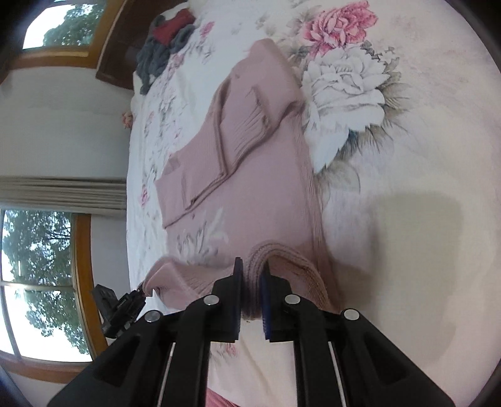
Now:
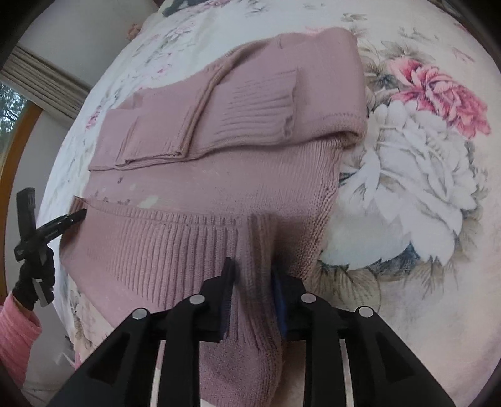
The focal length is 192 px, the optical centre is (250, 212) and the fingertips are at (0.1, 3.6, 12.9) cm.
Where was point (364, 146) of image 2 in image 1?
[308, 103]
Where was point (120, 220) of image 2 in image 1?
[205, 240]
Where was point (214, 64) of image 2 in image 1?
[209, 112]
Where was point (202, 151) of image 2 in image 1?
[234, 164]
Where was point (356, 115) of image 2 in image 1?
[290, 91]
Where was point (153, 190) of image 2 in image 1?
[218, 206]
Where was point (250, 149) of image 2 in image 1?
[256, 147]
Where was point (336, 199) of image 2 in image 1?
[304, 139]
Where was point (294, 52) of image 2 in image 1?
[246, 76]
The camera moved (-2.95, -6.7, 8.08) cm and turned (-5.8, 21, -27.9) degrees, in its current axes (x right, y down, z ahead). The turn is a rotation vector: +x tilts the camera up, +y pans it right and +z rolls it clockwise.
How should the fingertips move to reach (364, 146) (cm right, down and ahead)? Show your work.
Same point in image 1: (308, 103)
Lens distortion: significant, but it mostly cancels in the depth
With the camera's turn undone = (308, 103) rotated by (5.8, -21, 27.9) degrees = (287, 110)
Disparity in x = 287 - 364 = -77 px
Pixels from centre = 287 - 250 = 37 px
Depth = (focal length · move right - pixels from centre · move ahead) / disparity = (192 · (-2.95) - 37 · 8.08) / (-77) = (-566.4 - 298.96) / (-77) = -865.36 / (-77) = 11.2 cm
Right of the camera ≈ 8.0 cm
Down from the camera ≈ -4.7 cm
Offset = (right, down, depth) - fingertips = (8.0, -4.7, 11.2) - (0.1, 3.6, 12.9) = (7.9, -8.3, -1.7) cm
Would the fingertips close on that exact spot? no
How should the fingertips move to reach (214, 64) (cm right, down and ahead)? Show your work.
Same point in image 1: (209, 112)
Lens distortion: too large to triangulate
Depth ≈ 20.3 cm
Right of the camera ≈ -4.9 cm
Down from the camera ≈ -20.6 cm
Offset = (right, down, depth) - fingertips = (-4.9, -20.6, 20.3) - (0.1, 3.6, 12.9) = (-5.0, -24.2, 7.4) cm
Would the fingertips close on that exact spot? no
